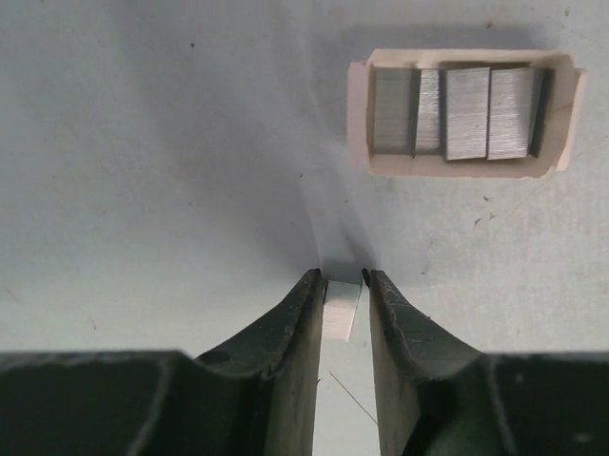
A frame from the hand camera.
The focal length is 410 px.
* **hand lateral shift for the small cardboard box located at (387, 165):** 0.5 in to the right.
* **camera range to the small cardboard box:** 5.0 in.
